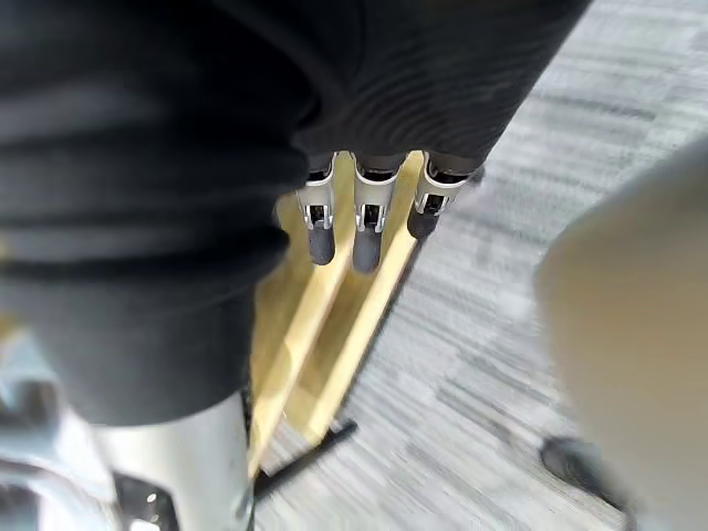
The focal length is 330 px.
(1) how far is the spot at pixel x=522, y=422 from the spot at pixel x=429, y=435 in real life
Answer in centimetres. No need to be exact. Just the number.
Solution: 16
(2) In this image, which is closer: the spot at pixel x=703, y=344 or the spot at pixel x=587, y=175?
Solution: spot at pixel x=703, y=344
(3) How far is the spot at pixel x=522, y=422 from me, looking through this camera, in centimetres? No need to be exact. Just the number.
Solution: 53
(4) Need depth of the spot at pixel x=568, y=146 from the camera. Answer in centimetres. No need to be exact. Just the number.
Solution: 51
